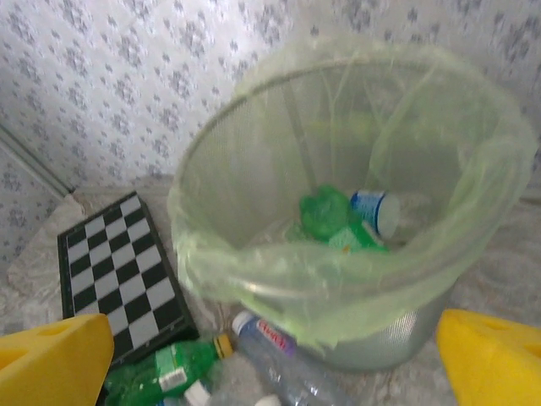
[INFO] point (400, 24) distance to camera: 39.0 cm.
[INFO] depth to point (465, 233): 18.2 cm.
[INFO] measured depth of point (366, 383): 39.3 cm.
[INFO] dist point (465, 233) to point (370, 276): 5.9 cm.
[INFO] point (323, 74) / point (366, 383) distance: 36.1 cm.
[INFO] point (506, 293) behind point (370, 276) (depth): 23.9 cm.
[INFO] Euclidean distance point (506, 293) to point (133, 124): 66.3 cm.
[INFO] farther object (point (323, 74) | point (133, 124)): Point (133, 124).
